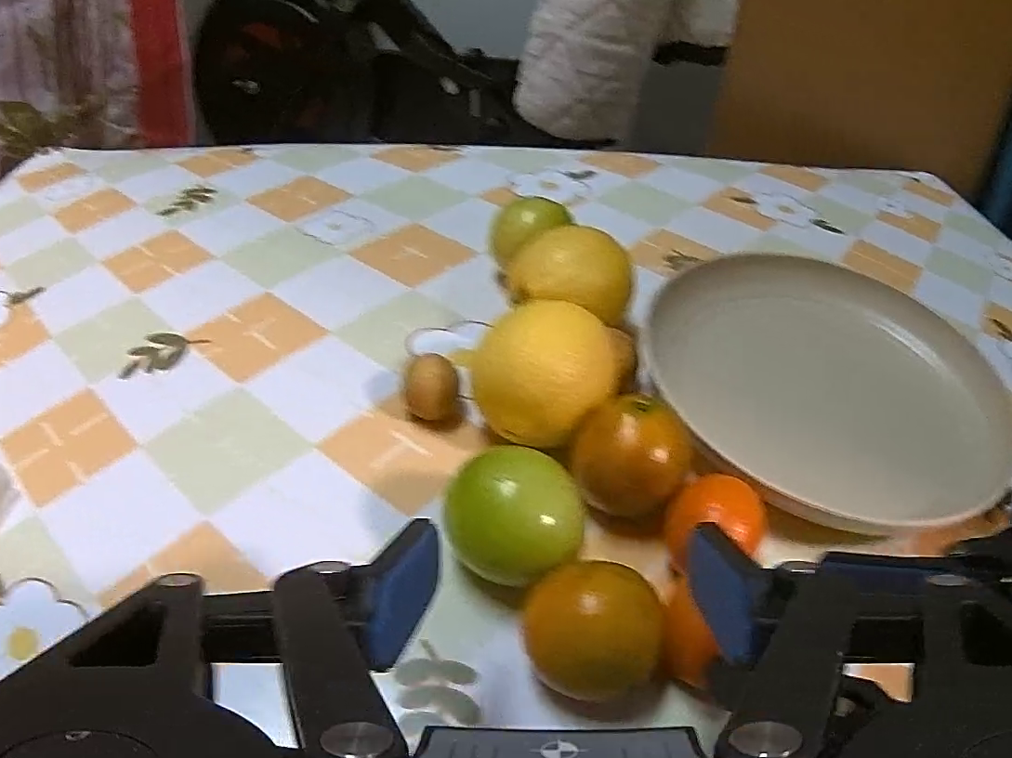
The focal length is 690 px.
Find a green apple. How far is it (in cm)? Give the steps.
Position in the image: (522, 219)
Edge pixels: (490, 246), (556, 202)
Size in pixels = √((556 - 490)² + (246 - 202)²) = 79 px
Actual size ≈ 4.1 cm
Depth = focal length × actual size / size in pixels = 690 × 4.1 / 79 = 35.8 cm
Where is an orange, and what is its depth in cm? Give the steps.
Position in the image: (589, 621)
Edge pixels: (521, 625), (662, 637)
Size in pixels = √((662 - 521)² + (637 - 625)²) = 142 px
Actual size ≈ 4.0 cm
Depth = focal length × actual size / size in pixels = 690 × 4.0 / 142 = 19.4 cm
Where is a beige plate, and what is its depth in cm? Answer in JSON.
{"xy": [833, 391], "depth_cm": 32.7}
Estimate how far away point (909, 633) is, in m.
0.081
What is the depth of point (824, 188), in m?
0.547
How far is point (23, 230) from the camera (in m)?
0.370
